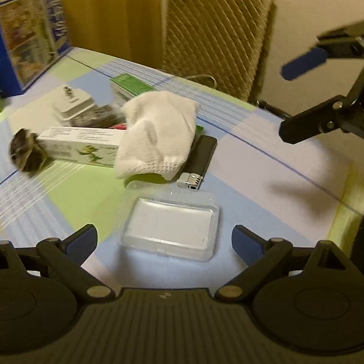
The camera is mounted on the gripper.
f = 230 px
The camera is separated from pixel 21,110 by 34.7 cm.
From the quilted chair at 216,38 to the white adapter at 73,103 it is 62.2 cm.
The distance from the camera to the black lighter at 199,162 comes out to 25.2 cm.
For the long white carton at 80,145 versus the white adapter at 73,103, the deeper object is the white adapter.
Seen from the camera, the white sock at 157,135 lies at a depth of 21.8 cm.
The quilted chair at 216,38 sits 68.3 cm from the camera.
